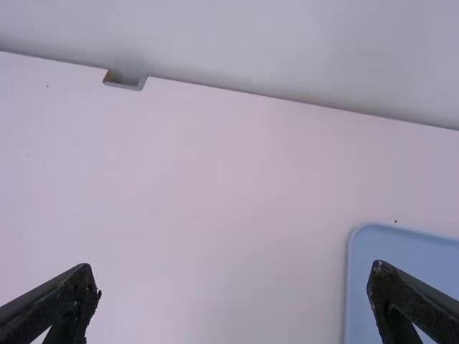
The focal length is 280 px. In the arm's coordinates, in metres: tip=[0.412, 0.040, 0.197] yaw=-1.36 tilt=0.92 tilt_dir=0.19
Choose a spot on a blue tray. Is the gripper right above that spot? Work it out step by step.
Blue tray: at (426, 256)
Going straight down, the gripper lands at: (227, 304)
Offset right in the image: about 0.237 m
Offset up in the image: about 0.051 m
Image right, in the arm's axes = (cos(yaw), sin(yaw)) = (cos(-1.36), sin(-1.36)) = (0.209, -0.978)
Image up, in the arm's axes = (-sin(yaw), cos(yaw)) = (0.978, 0.209)
Move = offset right * image right + offset up * image up = 0.237 * (0.209, -0.978) + 0.051 * (0.978, 0.209) = (0.099, -0.221) m
New position = tip + move = (0.412, 0.040) + (0.099, -0.221) = (0.511, -0.181) m
Length of the move = sqrt(0.099^2 + (-0.221)^2) = 0.242 m
Lined up (within 0.02 m)? 0.242 >= 0.02, so no
